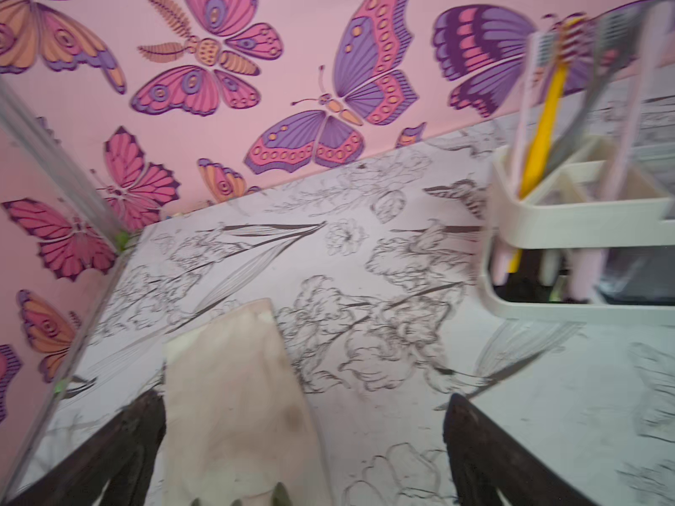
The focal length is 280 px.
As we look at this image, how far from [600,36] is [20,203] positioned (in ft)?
2.14

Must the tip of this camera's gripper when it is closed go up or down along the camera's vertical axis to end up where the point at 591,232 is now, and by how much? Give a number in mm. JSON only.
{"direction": "up", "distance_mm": 61}

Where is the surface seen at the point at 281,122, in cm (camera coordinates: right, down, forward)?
(-9.6, -20.5, 46.4)

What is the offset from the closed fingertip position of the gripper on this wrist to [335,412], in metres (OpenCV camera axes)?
(0.008, 0.076, 0.146)

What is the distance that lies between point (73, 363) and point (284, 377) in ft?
0.94

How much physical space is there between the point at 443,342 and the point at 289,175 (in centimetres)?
38.3

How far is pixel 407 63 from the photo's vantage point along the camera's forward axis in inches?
17.79

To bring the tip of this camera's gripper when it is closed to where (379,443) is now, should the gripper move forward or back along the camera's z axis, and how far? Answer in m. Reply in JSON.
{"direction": "forward", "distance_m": 0.127}

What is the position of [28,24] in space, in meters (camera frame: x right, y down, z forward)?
(-0.398, -0.277, 0.313)

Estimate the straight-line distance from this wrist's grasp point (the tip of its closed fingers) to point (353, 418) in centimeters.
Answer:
16.2

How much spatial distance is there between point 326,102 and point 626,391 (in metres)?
0.45

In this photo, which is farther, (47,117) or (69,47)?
(47,117)

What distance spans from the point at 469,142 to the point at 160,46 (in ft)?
1.54

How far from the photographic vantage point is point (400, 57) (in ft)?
1.46

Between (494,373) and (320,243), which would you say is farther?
(320,243)

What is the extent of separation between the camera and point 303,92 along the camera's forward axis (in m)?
0.44

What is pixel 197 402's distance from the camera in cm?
25.4

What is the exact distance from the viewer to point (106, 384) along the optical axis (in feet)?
0.95

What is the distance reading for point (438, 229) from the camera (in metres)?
0.36

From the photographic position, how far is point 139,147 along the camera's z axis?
436 millimetres

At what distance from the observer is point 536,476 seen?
0.220ft

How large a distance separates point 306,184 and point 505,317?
33.4cm

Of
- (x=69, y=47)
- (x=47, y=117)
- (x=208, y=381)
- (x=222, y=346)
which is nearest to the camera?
(x=208, y=381)

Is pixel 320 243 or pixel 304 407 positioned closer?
pixel 304 407

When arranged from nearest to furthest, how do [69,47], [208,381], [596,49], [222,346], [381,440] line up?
1. [596,49]
2. [381,440]
3. [208,381]
4. [222,346]
5. [69,47]

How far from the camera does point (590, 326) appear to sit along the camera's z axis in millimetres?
257

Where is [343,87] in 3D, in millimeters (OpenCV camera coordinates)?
(7, -247, 453)
